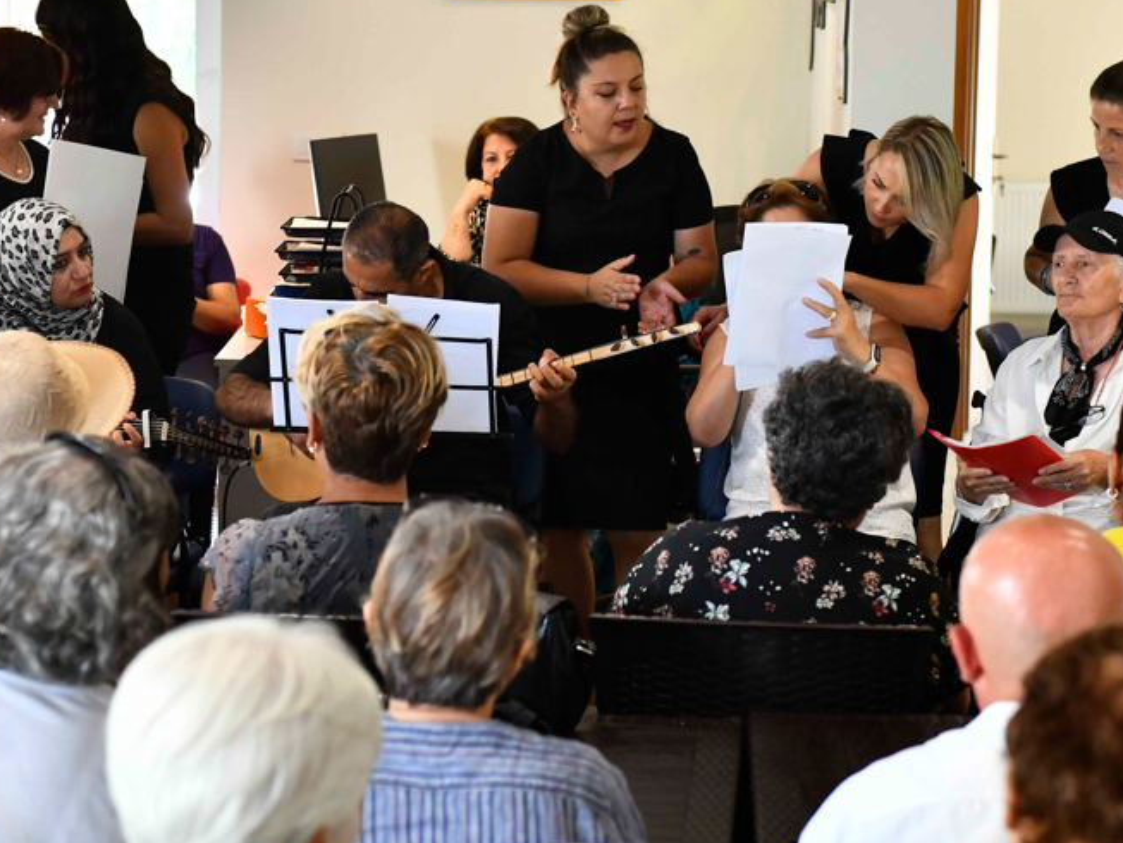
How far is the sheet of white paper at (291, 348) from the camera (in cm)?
428.9
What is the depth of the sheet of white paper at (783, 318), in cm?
425.0
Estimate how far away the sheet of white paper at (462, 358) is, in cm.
419.9
